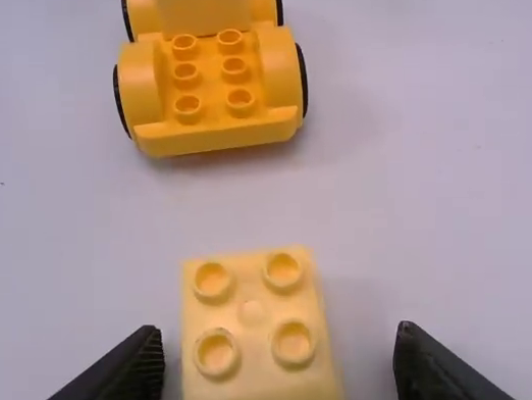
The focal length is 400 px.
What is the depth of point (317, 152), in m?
0.141
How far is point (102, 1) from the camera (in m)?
0.200
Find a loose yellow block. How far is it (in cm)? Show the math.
Location: (253, 357)
Endpoints: (181, 342), (329, 342)
Apparent size = 329 − 181 = 148 px
Real size ≈ 3.1 cm
Distance from the camera = focal length × real size / apparent size = 400 × 3.1 / 148 = 8.4 cm
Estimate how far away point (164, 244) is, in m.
0.122
